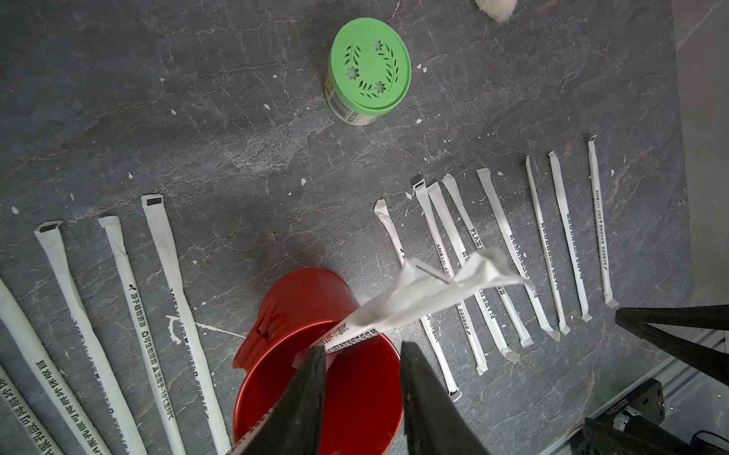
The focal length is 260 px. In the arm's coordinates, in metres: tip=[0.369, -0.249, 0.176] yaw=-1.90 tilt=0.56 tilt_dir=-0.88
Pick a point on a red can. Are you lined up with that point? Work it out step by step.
Red can: at (310, 300)
Where the gripper would land: (318, 284)
Gap right in the picture ≈ -0.010 m
Gap up in the picture ≈ -0.001 m
Picture right, in the arm's axes = (cos(yaw), sin(yaw)) = (cos(-1.90), sin(-1.90)) = (-0.323, -0.946)
Picture up, in the arm's axes = (-sin(yaw), cos(yaw)) = (0.946, -0.323)
Move = gap right × picture right + gap up × picture up = -0.010 × (-0.323, -0.946) + (-0.001) × (0.946, -0.323) = (0.002, 0.010) m
Goal = tip + move = (0.369, -0.249) + (0.002, 0.010) = (0.371, -0.239) m
Distance to move = √(0.002² + 0.010²) = 0.010 m
Lined up (within 0.02 m)? 0.010 < 0.02, so yes
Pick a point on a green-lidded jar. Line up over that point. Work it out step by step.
Green-lidded jar: at (368, 74)
Where the gripper would land: (318, 284)
Gap right in the picture ≈ 0.038 m
Gap up in the picture ≈ 0.157 m
Picture right, in the arm's axes = (cos(yaw), sin(yaw)) = (cos(-1.90), sin(-1.90)) = (-0.323, -0.946)
Picture up, in the arm's axes = (-sin(yaw), cos(yaw)) = (0.946, -0.323)
Move = gap right × picture right + gap up × picture up = 0.038 × (-0.323, -0.946) + 0.157 × (0.946, -0.323) = (0.136, -0.087) m
Goal = tip + move = (0.369, -0.249) + (0.136, -0.087) = (0.505, -0.336) m
Distance to move = √(0.136² + (-0.087)²) = 0.161 m
Lined up already (within 0.02 m)? 0.161 ≥ 0.02, so no
